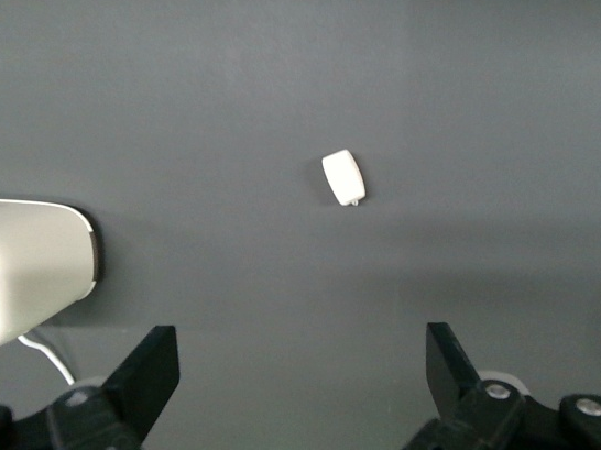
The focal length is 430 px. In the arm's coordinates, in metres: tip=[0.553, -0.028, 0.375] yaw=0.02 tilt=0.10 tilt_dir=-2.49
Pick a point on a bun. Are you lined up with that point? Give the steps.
Bun: pixel (342, 175)
Going straight down, the gripper lands at: (345, 199)
Error right in the picture ≈ -0.003 m
Error up in the picture ≈ 0.029 m
Picture right, in the arm's axes = (cos(yaw), sin(yaw)) = (cos(0.02), sin(0.02)) = (1.000, 0.020)
Picture up, in the arm's axes = (-sin(yaw), cos(yaw)) = (-0.020, 1.000)
Move = error right × picture right + error up × picture up = -0.003 × (1.000, 0.020) + 0.029 × (-0.020, 1.000) = (-0.004, 0.029) m
Target = tip + move = (0.553, -0.028) + (-0.004, 0.029) = (0.549, 0.001) m
Distance to move = √((-0.004)² + 0.029²) = 0.029 m
Lined up (within 0.02 m)? 0.029 ≥ 0.02, so no
